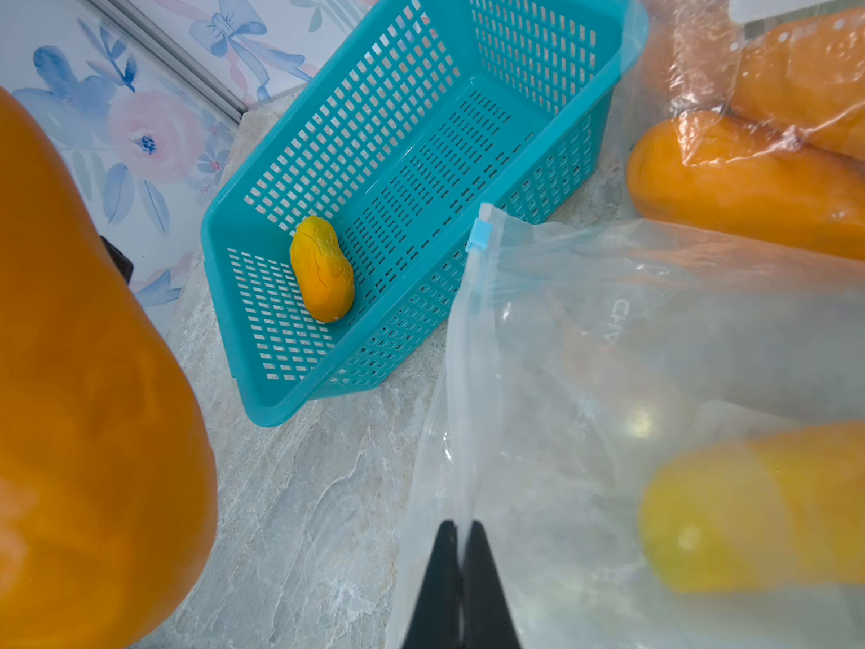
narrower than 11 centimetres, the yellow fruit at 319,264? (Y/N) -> Y
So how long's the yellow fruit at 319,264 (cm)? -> Looks like 11.4 centimetres.
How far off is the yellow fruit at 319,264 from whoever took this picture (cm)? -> I'd estimate 37.7 centimetres.
